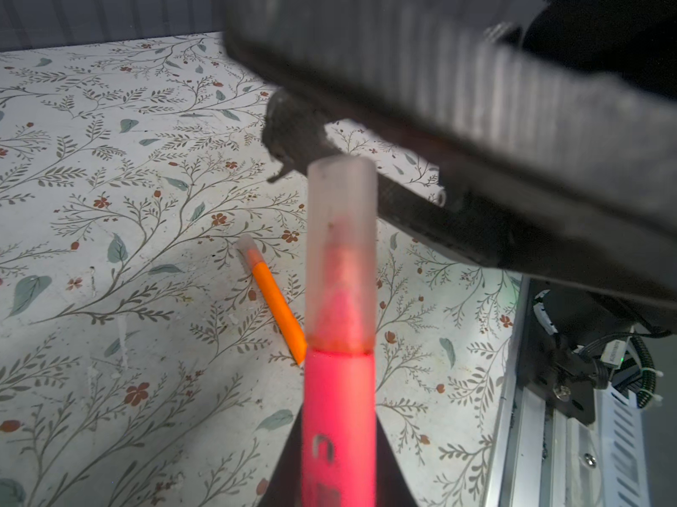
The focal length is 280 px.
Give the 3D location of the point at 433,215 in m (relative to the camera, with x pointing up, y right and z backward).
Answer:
(0.011, 0.029, -0.089)

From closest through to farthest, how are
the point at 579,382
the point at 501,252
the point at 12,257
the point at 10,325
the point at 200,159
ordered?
1. the point at 501,252
2. the point at 10,325
3. the point at 12,257
4. the point at 579,382
5. the point at 200,159

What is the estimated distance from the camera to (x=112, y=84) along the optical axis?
1.278 ft

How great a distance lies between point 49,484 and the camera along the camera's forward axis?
0.505 feet

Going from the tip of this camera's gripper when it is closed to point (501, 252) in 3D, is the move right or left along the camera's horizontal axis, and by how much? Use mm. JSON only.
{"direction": "right", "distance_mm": 55}

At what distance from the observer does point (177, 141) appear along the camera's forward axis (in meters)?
0.353

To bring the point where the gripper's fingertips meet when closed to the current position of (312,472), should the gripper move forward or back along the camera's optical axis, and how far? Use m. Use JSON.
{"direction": "back", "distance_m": 0.039}

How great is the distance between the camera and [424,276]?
1.067 feet

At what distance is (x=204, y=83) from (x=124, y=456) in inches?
18.66

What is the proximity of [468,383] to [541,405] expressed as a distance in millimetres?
75

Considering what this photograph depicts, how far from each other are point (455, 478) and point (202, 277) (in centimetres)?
25.0

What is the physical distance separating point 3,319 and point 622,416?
52.6 centimetres

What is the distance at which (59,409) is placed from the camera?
0.174m

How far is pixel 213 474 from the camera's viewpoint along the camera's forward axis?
0.175 meters

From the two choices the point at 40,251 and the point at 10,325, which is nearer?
the point at 10,325

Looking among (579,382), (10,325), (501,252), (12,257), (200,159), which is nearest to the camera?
(501,252)

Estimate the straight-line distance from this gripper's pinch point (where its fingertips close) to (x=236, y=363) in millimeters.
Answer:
147

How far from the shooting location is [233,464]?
0.181m

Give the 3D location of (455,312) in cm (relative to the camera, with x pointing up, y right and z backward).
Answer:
(-5.9, 12.4, -30.6)

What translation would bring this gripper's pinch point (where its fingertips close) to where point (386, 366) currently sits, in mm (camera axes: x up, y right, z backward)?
(-41, 44, -155)

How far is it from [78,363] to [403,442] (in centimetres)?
23.5

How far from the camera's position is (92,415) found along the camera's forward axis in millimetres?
176

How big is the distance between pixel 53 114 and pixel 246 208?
0.249 meters

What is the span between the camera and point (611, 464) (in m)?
0.247

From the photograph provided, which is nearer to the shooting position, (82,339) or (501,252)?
(501,252)

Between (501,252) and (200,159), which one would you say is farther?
(200,159)

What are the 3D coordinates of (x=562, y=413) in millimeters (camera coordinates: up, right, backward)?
(-139, 207, -266)
